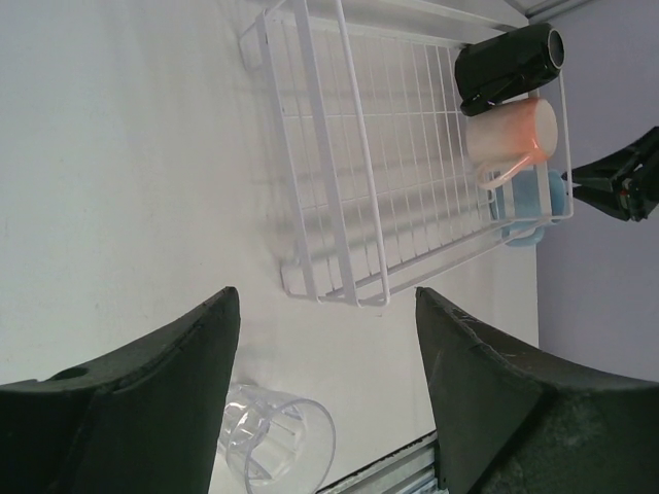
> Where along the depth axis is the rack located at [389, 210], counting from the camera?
about 508 millimeters
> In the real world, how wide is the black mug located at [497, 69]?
about 74 millimeters
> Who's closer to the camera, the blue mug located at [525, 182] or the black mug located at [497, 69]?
the black mug
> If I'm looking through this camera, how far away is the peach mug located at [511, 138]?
about 503 millimeters
